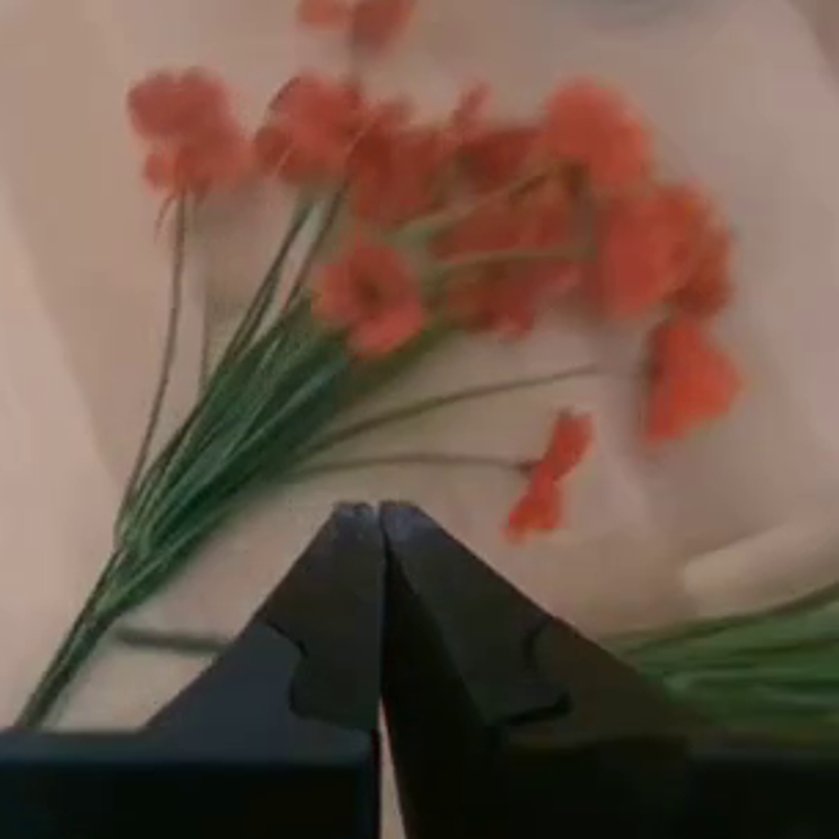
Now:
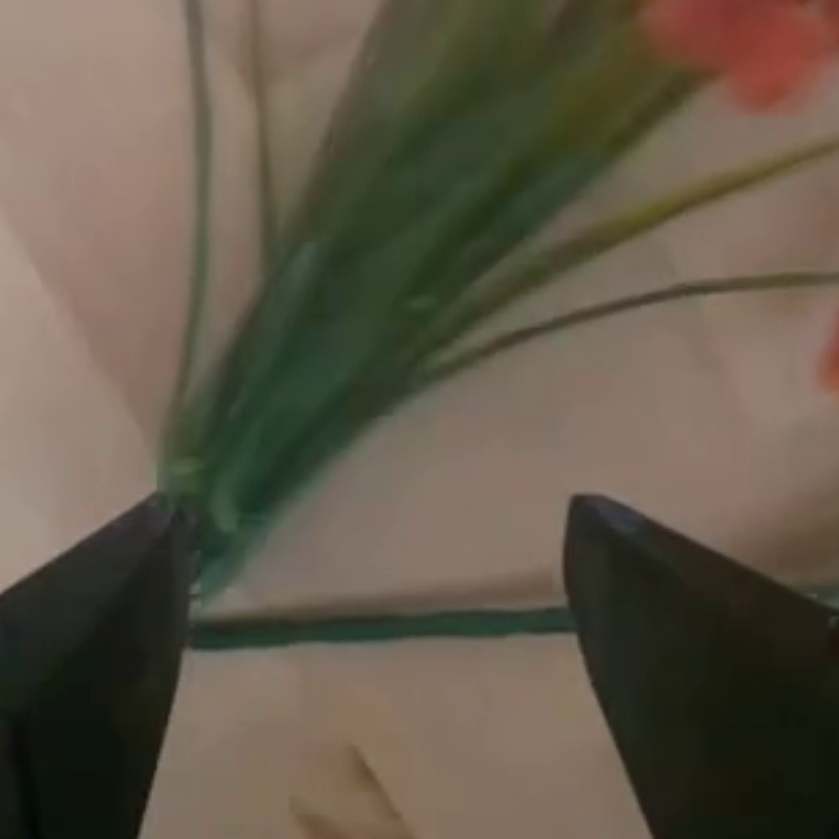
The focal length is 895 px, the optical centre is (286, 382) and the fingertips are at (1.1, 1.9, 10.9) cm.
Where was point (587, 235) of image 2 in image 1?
[377, 413]
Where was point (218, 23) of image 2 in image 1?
[190, 292]
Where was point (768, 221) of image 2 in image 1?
[478, 421]
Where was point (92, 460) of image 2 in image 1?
[92, 514]
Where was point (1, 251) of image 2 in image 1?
[63, 377]
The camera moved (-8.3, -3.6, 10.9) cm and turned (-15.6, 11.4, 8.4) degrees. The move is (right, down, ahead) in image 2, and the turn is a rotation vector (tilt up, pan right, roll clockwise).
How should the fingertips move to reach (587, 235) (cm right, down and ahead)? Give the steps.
Same point in image 1: (377, 413)
Lens distortion: small
With the camera's turn undone = (377, 413) rotated by (15.6, -11.4, -8.4) degrees = (183, 164)
Shift in x = 183 - 587 = -404 px
Pixels from centre = 183 - 286 = -103 px
Depth = (focal length * move right - pixels from centre * move ahead) / shift = (895 * (-8.3) - (-103) * 10.9) / (-404) = (-7428.5 - (-1122.7)) / (-404) = -6305.8 / (-404) = 15.6 cm
Right of the camera = (x - centre x) * depth / focal length = (587 - 286) * 15.6 / 895 = 5.2 cm
Down from the camera = (y - centre y) * depth / focal length = (235 - 382) * 15.6 / 895 = -2.6 cm
From the fingertips = (right, down, depth) - fingertips = (5.2, -2.6, 15.6) - (1.1, 1.9, 10.9) = (4.1, -4.5, 4.7) cm
Would the fingertips close on that exact spot? no
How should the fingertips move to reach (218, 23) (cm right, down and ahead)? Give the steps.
Same point in image 1: (190, 292)
Lens distortion: small
With the camera's turn undone = (190, 292) rotated by (15.6, -11.4, -8.4) degrees = (-43, 53)
Shift in x = -43 - 218 = -261 px
Pixels from centre = -43 - 286 = -329 px
Depth = (focal length * move right - pixels from centre * move ahead) / shift = (895 * (-8.3) - (-329) * 10.9) / (-261) = (-7428.5 - (-3586.1)) / (-261) = -3842.4 / (-261) = 14.7 cm
Right of the camera = (x - centre x) * depth / focal length = (218 - 286) * 14.7 / 895 = -1.1 cm
Down from the camera = (y - centre y) * depth / focal length = (23 - 382) * 14.7 / 895 = -5.9 cm
From the fingertips = (right, down, depth) - fingertips = (-1.1, -5.9, 14.7) - (1.1, 1.9, 10.9) = (-2.2, -7.8, 3.8) cm
Would the fingertips close on that exact spot? no
